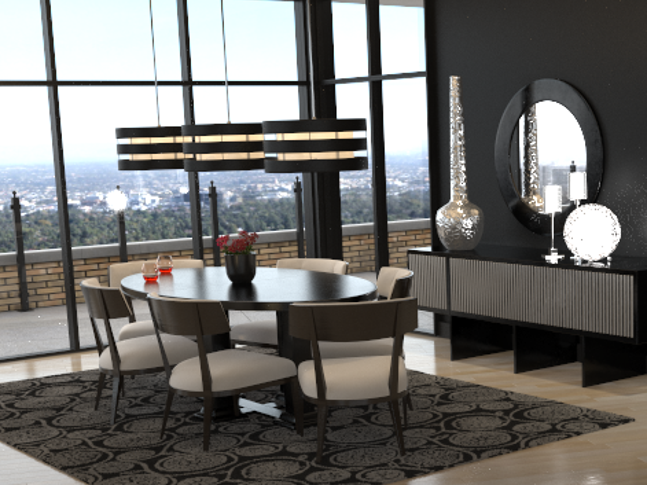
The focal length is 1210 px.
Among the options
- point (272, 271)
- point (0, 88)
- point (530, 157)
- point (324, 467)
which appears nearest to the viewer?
point (324, 467)

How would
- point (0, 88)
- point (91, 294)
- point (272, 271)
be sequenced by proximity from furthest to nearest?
point (0, 88)
point (272, 271)
point (91, 294)

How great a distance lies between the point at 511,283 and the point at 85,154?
3607 millimetres

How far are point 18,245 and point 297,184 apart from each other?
245 centimetres

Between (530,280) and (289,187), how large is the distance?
3349mm

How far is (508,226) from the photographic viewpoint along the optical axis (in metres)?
8.76

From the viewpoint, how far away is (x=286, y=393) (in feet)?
22.1

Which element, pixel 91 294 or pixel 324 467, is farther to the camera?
pixel 91 294

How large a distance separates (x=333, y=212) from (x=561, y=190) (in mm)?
2830

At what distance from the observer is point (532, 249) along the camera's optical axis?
845 centimetres

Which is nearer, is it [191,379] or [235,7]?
[191,379]

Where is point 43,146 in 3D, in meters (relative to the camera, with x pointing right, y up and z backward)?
(-2.07, 0.70, -9.43)

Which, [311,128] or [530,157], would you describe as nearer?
[311,128]

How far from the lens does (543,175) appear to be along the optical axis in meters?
8.40

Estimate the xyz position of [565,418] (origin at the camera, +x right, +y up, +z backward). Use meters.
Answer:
(1.33, -0.97, -6.55)

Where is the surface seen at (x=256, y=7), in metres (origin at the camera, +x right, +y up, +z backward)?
(-0.54, 1.92, -10.33)

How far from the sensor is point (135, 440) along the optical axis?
21.6 ft

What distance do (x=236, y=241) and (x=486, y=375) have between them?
1.98 m

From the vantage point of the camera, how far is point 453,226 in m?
8.50

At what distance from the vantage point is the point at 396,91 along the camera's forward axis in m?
9.75

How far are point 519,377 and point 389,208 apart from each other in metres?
2.54

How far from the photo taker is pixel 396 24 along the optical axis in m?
9.68

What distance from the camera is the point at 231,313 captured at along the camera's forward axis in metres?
10.3
